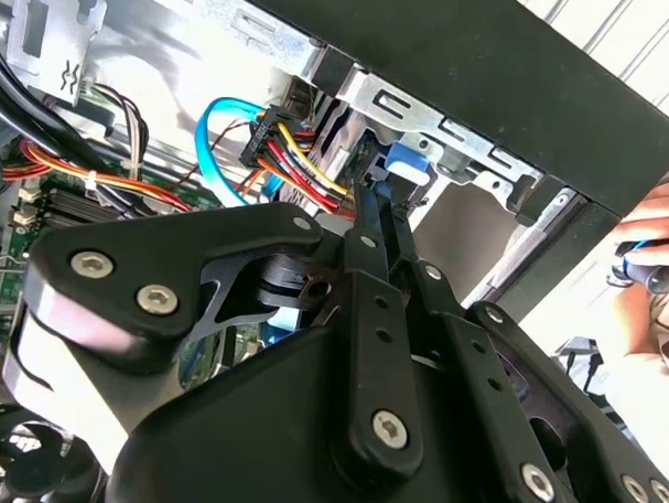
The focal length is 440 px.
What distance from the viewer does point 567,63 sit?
5.18 inches

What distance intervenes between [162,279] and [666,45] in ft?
1.267

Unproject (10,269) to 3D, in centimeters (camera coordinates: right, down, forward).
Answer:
(-22.8, 1.3, 30.6)

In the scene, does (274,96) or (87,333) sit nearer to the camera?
(87,333)

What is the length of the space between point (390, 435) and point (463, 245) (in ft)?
0.621

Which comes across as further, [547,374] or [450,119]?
[450,119]

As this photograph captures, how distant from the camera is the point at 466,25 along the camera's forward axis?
0.403 feet

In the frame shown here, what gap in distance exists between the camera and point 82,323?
66mm

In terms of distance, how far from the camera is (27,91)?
0.174 m

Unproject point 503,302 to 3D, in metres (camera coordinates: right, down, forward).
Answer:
(0.073, 0.022, 0.187)

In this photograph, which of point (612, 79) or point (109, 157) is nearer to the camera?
point (612, 79)

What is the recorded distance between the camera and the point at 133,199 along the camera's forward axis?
0.249 meters

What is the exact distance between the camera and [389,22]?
120 mm

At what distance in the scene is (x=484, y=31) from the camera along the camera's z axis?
12.4 cm

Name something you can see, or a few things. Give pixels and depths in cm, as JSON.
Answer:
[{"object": "blue bracket", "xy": [412, 164], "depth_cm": 16.0}]

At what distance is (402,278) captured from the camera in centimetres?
12.8

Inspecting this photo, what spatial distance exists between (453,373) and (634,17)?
333mm

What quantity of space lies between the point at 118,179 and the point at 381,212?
13.9 centimetres
